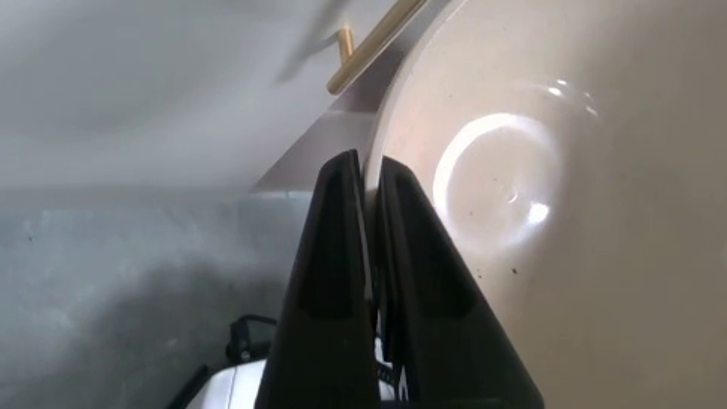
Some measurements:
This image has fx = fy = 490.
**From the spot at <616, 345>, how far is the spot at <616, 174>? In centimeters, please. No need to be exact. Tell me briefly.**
approx 6 cm

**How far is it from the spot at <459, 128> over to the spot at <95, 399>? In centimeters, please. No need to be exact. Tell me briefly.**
The distance is about 74 cm.

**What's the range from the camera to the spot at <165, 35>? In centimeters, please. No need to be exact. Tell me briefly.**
It's about 26 cm away.

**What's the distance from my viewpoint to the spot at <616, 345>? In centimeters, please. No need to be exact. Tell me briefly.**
About 16 cm from the camera.

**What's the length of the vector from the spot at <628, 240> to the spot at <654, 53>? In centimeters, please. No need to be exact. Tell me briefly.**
About 6 cm apart.

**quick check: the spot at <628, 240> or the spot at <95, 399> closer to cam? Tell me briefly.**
Going with the spot at <628, 240>.

